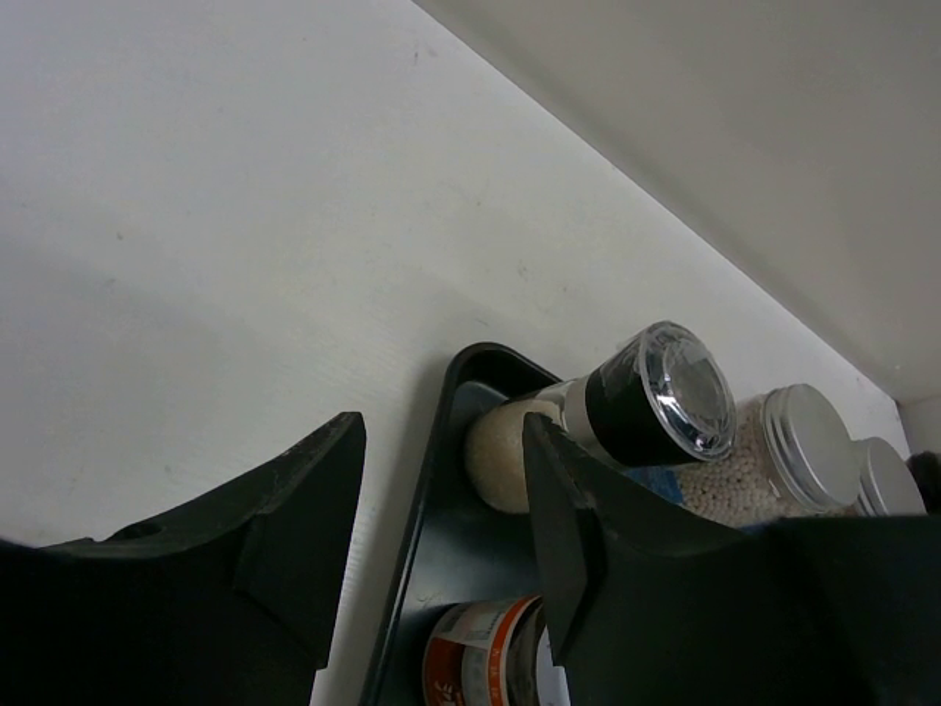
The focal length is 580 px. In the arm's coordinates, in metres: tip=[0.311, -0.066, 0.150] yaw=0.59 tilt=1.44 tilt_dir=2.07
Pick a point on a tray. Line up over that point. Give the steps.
Tray: at (465, 552)
Where the gripper would land: (260, 531)
Error right in the picture ≈ 0.109 m
Error up in the picture ≈ 0.004 m
Picture right, in the arm's axes = (cos(yaw), sin(yaw)) = (cos(0.59), sin(0.59)) = (0.831, 0.556)
Picture up, in the arm's axes = (-sin(yaw), cos(yaw)) = (-0.556, 0.831)
Move = error right × picture right + error up × picture up = 0.109 × (0.831, 0.556) + 0.004 × (-0.556, 0.831) = (0.088, 0.064) m
Target = tip + move = (0.311, -0.066) + (0.088, 0.064) = (0.399, -0.002) m
Distance to move = √(0.088² + 0.064²) = 0.109 m
Lined up before the move (within 0.02 m)? 0.109 ≥ 0.02, so no
